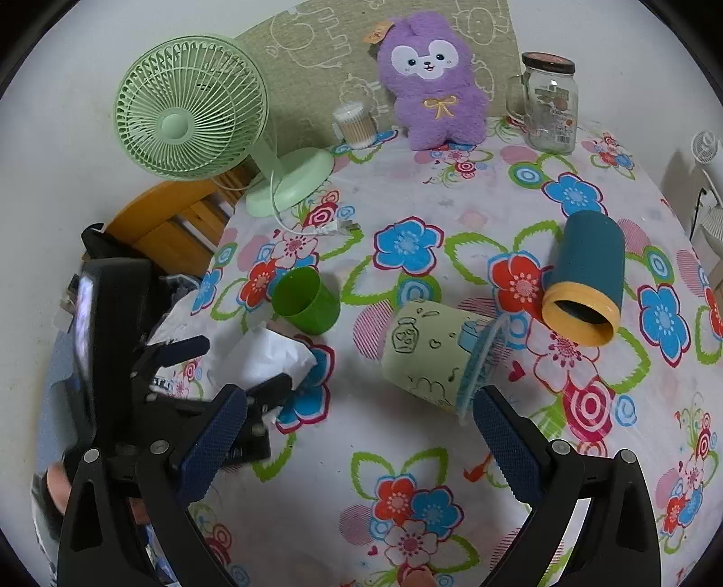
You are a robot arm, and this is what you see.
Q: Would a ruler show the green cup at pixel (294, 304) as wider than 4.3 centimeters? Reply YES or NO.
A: YES
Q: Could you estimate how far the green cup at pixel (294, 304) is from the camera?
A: About 27 centimeters from the camera.
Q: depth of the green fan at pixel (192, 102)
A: Roughly 20 centimeters from the viewpoint.
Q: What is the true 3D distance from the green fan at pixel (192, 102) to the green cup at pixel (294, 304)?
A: Somewhere around 26 centimeters.
